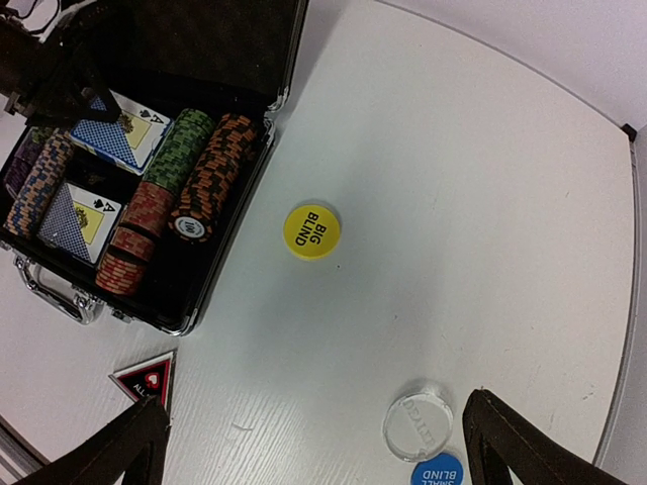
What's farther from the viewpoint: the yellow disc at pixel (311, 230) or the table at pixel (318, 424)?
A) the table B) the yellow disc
B
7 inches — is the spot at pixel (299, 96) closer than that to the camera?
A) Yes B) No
B
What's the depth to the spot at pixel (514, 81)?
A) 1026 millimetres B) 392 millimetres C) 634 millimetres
B
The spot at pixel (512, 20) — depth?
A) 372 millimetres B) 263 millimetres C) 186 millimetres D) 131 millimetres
A
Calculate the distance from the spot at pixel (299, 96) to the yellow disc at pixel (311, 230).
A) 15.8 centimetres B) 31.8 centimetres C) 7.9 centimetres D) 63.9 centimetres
A
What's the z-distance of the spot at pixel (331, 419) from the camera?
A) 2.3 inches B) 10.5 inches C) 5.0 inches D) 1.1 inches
B
